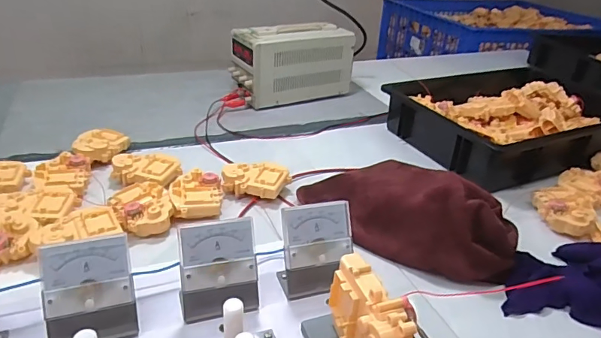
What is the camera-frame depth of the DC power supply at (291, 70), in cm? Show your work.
Edge pixels: (228, 70), (353, 60)
Actual size across the line of sight ≈ 28.7 cm
Size in pixels = sqrt((353 - 228)^2 + (70 - 60)^2) = 125 px
Focal length ≈ 450 px
Distance from the camera = focal length * actual size / size in pixels = 450 * 28.7 / 125 = 103.3 cm
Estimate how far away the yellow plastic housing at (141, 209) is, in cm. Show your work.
Edge pixels: (107, 204), (172, 204)
Actual size across the line of sight ≈ 8.6 cm
Size in pixels = 172 - 107 = 65 px
Distance from the camera = focal length * actual size / size in pixels = 450 * 8.6 / 65 = 59.5 cm
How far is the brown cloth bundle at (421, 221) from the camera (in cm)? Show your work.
Edge pixels: (298, 187), (515, 254)
Actual size across the line of sight ≈ 30.8 cm
Size in pixels = sqrt((515 - 298)^2 + (254 - 187)^2) = 227 px
Distance from the camera = focal length * actual size / size in pixels = 450 * 30.8 / 227 = 61.1 cm
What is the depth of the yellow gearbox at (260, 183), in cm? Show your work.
Edge pixels: (221, 174), (291, 180)
Actual size across the line of sight ≈ 10.6 cm
Size in pixels = sqrt((291 - 221)^2 + (180 - 174)^2) = 70 px
Distance from the camera = focal length * actual size / size in pixels = 450 * 10.6 / 70 = 68.1 cm
